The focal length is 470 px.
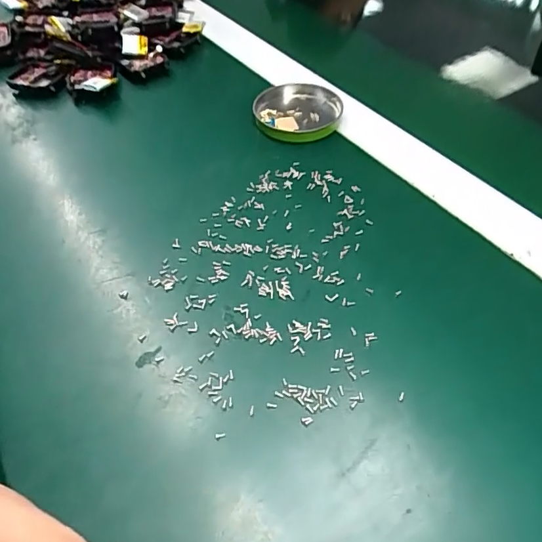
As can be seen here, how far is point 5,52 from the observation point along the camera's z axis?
414 mm

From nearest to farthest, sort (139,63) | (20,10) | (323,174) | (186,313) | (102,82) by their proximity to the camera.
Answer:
1. (186,313)
2. (323,174)
3. (102,82)
4. (139,63)
5. (20,10)

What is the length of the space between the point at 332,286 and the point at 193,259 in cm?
8.1

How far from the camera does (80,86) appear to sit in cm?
36.8

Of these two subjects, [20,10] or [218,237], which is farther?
[20,10]

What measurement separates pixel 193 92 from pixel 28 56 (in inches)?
5.74

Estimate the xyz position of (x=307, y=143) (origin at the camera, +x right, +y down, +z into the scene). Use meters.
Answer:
(0.026, -0.092, 0.340)

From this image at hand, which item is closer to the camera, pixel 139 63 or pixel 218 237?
pixel 218 237

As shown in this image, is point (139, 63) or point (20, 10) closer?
point (139, 63)

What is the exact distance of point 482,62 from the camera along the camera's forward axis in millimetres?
2370

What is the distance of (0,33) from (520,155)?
1.03 metres

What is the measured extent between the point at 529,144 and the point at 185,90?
866 mm

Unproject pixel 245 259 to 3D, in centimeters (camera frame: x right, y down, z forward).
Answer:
(-1.4, -0.7, 27.0)

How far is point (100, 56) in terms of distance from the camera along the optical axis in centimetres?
40.4

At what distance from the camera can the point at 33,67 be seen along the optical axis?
1.309 ft

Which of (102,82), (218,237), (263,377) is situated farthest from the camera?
(102,82)

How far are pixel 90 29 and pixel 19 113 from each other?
9.5cm

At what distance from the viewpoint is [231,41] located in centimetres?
48.6

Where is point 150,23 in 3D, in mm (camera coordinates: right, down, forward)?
(-109, -224, 426)

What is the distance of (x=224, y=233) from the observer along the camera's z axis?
11.06 inches

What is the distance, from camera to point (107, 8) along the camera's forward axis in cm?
43.1

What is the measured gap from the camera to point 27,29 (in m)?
0.42

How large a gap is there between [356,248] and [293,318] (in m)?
0.06
